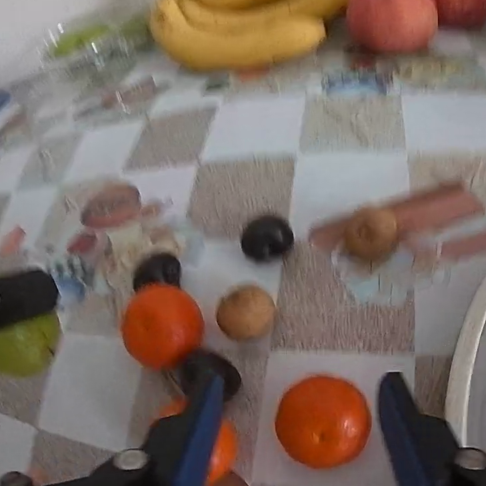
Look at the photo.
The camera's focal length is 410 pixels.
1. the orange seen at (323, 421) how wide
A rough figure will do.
Approx. 4 centimeters
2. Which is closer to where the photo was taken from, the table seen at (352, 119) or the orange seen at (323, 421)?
The orange
